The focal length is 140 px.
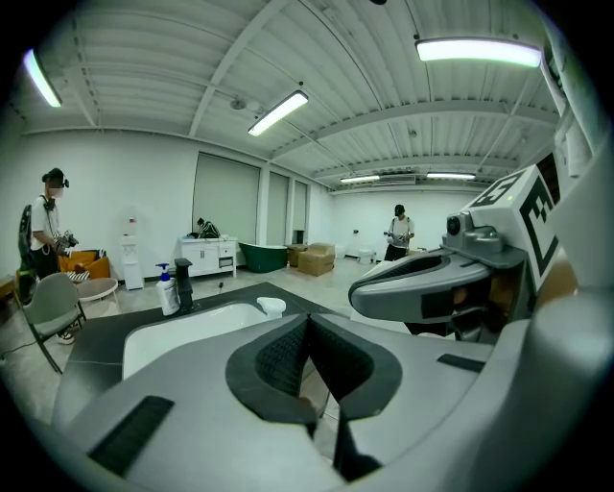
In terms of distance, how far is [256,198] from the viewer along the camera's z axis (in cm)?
364.4

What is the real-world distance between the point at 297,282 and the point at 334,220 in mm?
3689

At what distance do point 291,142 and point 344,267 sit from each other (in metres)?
3.628

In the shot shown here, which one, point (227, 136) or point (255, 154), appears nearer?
point (227, 136)

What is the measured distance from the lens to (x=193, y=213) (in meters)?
2.479

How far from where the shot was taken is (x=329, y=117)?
2088 millimetres

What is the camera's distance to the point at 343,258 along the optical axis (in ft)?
17.710

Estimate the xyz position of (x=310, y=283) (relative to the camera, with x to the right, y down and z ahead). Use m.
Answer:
(0.051, 0.781, 2.834)

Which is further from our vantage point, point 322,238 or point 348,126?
point 322,238

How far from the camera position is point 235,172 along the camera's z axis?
10.142 ft

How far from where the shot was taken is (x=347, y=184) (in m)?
5.287

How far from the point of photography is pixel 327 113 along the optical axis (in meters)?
1.991

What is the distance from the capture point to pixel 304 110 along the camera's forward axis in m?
1.930

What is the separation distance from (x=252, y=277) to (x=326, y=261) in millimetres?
1785

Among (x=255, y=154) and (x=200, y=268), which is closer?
(x=200, y=268)

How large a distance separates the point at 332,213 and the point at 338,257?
1.841 metres

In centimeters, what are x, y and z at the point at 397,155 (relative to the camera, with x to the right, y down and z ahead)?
(230.5, -230.1, 303.7)

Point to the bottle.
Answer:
[271,306]
